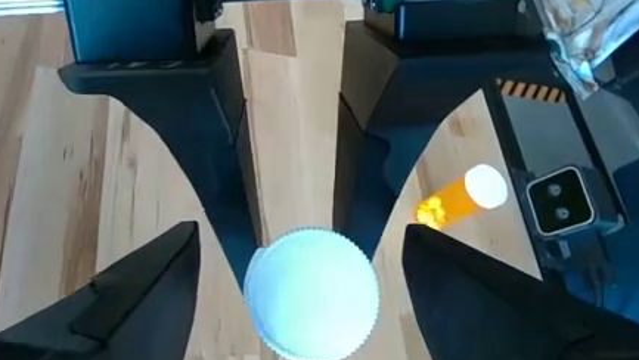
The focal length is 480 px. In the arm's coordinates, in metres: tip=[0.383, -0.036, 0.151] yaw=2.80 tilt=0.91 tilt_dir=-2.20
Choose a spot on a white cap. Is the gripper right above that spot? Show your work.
White cap: pixel (310, 292)
Spot straight below the gripper: (177, 351)
Offset right in the picture ≈ -0.005 m (as if seen from straight overhead; perspective puts the point's pixel right of the landing spot)
Offset up in the picture ≈ -0.012 m (as if seen from straight overhead; perspective puts the point's pixel above the landing spot)
Picture right, in the arm's axes = (cos(yaw), sin(yaw)) = (cos(2.80), sin(2.80)) = (-0.942, 0.335)
Picture up, in the arm's axes = (-sin(yaw), cos(yaw)) = (-0.335, -0.942)
Move = offset right · picture right + offset up · picture up = -0.005 · (-0.942, 0.335) + (-0.012) · (-0.335, -0.942) = (0.009, 0.010) m
Goal = tip + move = (0.383, -0.036) + (0.009, 0.010) = (0.392, -0.026) m
Distance to move = √(0.009² + 0.010²) = 0.013 m
Lined up (within 0.02 m)? 0.013 < 0.02, so yes
